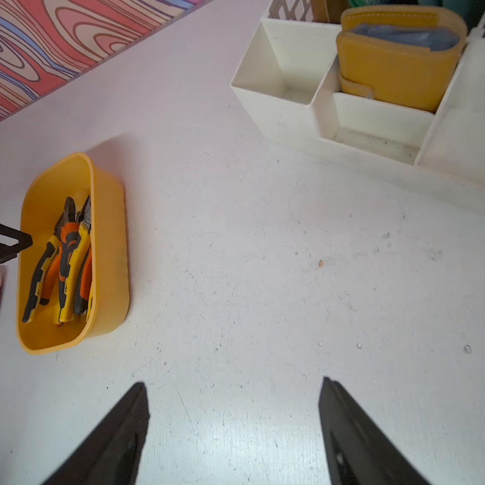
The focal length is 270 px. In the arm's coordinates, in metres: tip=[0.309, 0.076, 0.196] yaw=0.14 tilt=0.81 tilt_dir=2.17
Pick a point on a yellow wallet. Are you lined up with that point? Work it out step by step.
Yellow wallet: pixel (396, 62)
Going straight down, the gripper lands at: (324, 345)
Gap right in the image ≈ 0.073 m
Gap up in the image ≈ 0.175 m
Image right, in the arm's axes = (cos(yaw), sin(yaw)) = (cos(0.14), sin(0.14)) = (0.990, 0.140)
Image up, in the arm's axes = (-sin(yaw), cos(yaw)) = (-0.140, 0.990)
Move = gap right × image right + gap up × image up = 0.073 × (0.990, 0.140) + 0.175 × (-0.140, 0.990) = (0.048, 0.183) m
New position = tip + move = (0.309, 0.076) + (0.048, 0.183) = (0.357, 0.259) m
Length of the move = √(0.048² + 0.183²) = 0.189 m
Lined up (within 0.02 m)? 0.189 ≥ 0.02, so no
